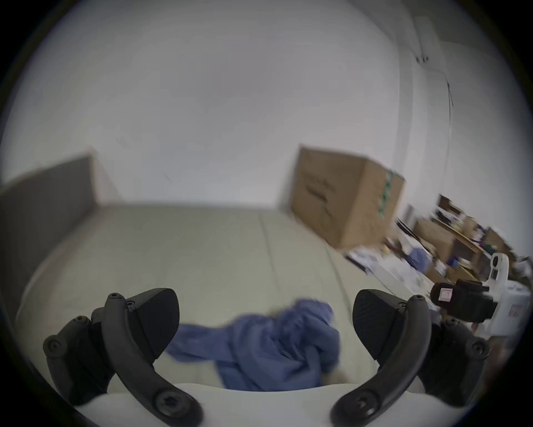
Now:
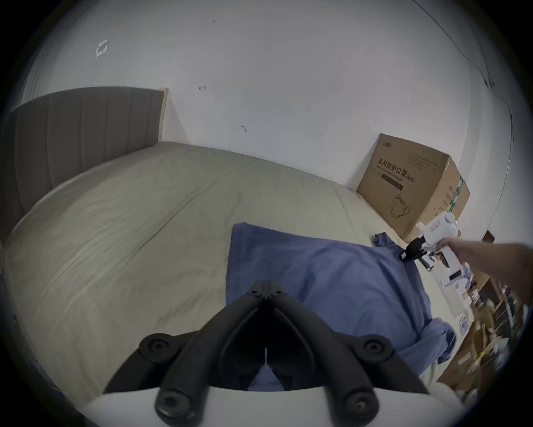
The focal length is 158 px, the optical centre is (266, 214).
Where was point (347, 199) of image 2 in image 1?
[273, 224]
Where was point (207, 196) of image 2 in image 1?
[139, 269]
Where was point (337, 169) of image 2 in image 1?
[263, 193]
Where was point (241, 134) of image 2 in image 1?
[167, 184]
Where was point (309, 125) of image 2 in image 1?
[227, 160]
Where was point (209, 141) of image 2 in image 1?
[141, 196]
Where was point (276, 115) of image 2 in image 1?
[194, 159]
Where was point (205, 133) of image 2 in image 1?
[136, 189]
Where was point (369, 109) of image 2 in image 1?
[285, 128]
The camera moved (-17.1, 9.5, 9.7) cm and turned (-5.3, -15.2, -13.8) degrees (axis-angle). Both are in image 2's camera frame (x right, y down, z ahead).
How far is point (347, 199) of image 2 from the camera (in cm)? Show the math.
Match in image 1: (273, 224)
Lens distortion: too large to triangulate
Estimated depth ≈ 79.3 cm
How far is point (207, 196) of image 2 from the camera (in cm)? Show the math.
Match in image 1: (139, 269)
Lens distortion: too large to triangulate
Estimated depth ≈ 40.6 cm
